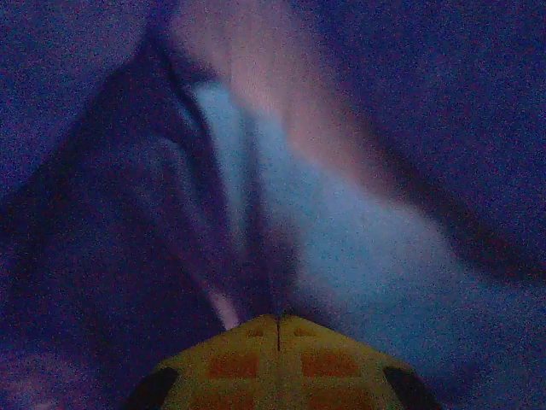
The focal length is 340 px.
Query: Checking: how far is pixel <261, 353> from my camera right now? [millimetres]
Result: 70 mm, roughly.
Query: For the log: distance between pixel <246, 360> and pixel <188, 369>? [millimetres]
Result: approx 13 mm
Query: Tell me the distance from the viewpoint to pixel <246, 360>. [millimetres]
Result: Depth: 71 mm.
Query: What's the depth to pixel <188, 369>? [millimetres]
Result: About 64 mm from the camera.
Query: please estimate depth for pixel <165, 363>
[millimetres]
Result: Somewhere near 66 mm.
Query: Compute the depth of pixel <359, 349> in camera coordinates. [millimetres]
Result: Pixel <359, 349> sits about 70 mm away.
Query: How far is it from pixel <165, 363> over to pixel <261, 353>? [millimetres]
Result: Looks like 20 mm.
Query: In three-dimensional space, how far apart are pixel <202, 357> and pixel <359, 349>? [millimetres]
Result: I get 33 mm.
